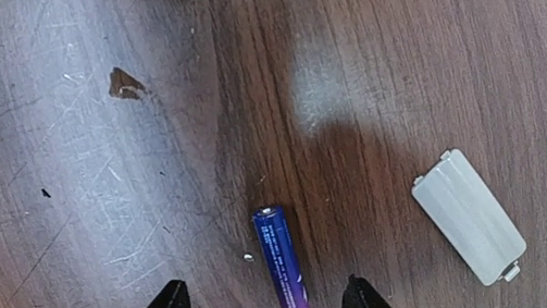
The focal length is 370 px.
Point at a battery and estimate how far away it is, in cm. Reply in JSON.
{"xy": [269, 219], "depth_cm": 11.6}
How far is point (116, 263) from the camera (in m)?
0.13
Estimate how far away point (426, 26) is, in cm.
12.1
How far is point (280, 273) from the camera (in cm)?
11.7
